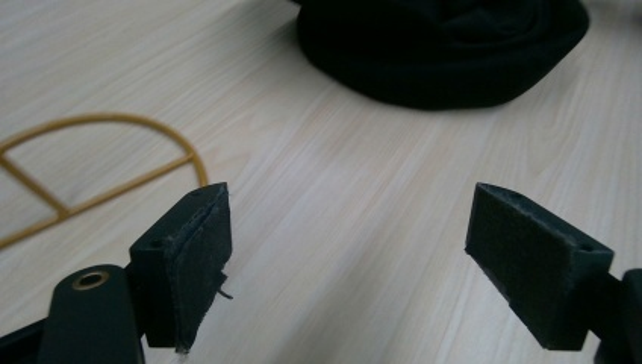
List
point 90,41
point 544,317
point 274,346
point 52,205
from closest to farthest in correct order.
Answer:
point 544,317 < point 274,346 < point 52,205 < point 90,41

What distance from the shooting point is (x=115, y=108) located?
239 millimetres

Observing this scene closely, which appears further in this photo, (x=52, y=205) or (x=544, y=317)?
(x=52, y=205)

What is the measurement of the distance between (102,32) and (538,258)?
14.12 inches

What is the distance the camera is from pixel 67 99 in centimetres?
24.2

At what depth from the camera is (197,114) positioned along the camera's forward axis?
239 mm

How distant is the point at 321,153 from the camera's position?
8.79 inches

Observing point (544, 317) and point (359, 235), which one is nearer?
point (544, 317)

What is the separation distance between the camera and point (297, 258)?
0.18m

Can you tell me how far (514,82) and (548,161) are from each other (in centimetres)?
6.1

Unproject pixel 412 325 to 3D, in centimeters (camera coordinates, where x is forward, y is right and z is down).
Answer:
(16.4, 4.6, 7.1)

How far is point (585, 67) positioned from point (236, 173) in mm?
317

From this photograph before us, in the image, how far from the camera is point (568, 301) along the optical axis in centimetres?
6.7

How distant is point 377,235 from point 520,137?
0.14 metres

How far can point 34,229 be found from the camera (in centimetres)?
18.2

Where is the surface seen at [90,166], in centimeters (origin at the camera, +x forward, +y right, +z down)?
(21.0, -14.9, -1.0)

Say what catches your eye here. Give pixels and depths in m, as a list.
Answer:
- cap (442, 52): 0.230 m

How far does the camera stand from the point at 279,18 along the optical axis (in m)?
0.31
